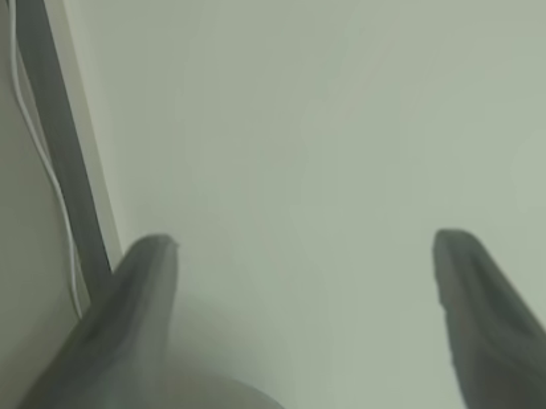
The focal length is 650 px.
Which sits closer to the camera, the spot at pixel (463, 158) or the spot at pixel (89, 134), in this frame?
The spot at pixel (463, 158)
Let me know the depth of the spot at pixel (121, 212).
0.865m
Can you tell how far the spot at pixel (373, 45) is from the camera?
0.665m
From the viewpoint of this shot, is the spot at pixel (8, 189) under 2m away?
Yes
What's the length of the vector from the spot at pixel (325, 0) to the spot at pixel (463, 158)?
0.226m
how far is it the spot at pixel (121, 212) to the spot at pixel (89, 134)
0.116m
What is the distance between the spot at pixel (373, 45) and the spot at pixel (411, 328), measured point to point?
0.379m
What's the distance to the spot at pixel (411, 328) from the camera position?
0.834m
